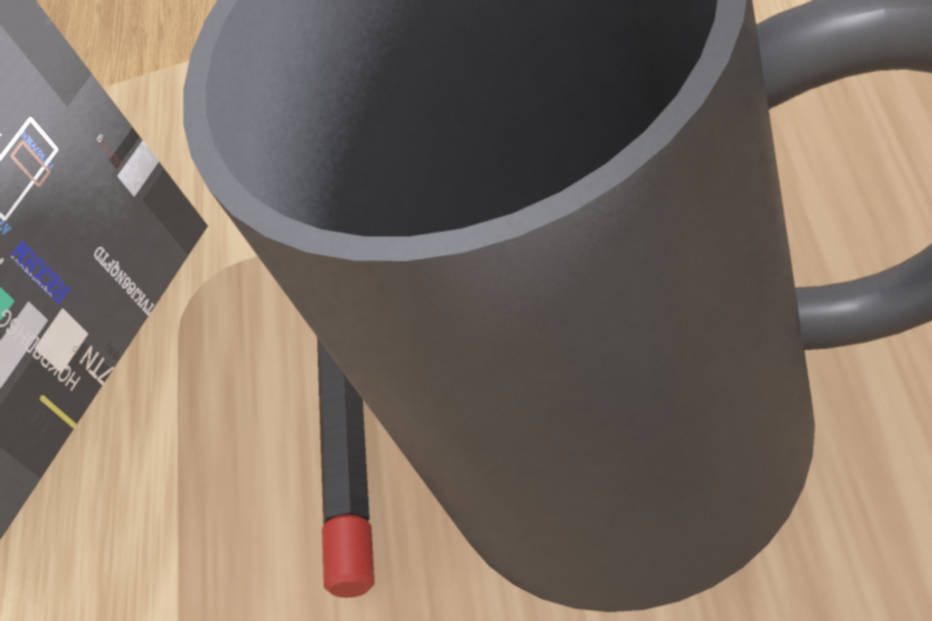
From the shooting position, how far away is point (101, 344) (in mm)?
263

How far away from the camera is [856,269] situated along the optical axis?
0.751 feet

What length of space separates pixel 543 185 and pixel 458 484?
61 millimetres

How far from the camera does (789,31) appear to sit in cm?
14.6

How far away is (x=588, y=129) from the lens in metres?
0.203

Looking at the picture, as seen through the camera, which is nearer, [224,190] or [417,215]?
[224,190]

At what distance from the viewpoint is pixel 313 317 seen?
152mm

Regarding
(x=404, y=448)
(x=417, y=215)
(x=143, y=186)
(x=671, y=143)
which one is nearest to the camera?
(x=671, y=143)

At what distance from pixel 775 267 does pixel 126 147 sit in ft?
0.475

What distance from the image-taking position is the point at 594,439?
0.520 feet

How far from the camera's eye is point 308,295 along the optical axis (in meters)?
0.143

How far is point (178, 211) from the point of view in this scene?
0.895 ft

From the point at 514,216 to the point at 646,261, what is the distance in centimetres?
1.8

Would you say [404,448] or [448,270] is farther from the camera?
[404,448]

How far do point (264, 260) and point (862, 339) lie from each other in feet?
0.321

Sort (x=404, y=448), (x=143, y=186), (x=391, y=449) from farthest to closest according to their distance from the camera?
(x=143, y=186)
(x=391, y=449)
(x=404, y=448)

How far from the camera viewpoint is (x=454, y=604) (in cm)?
21.6

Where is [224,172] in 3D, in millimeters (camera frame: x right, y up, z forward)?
(-27, 15, 141)

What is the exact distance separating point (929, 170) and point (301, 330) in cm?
12.6

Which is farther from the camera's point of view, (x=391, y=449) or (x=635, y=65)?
(x=391, y=449)

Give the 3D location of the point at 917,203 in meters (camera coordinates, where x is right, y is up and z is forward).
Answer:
(0.083, 0.020, 0.233)

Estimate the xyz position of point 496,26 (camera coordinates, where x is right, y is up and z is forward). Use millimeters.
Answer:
(4, 42, 186)

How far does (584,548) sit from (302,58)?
8.1cm
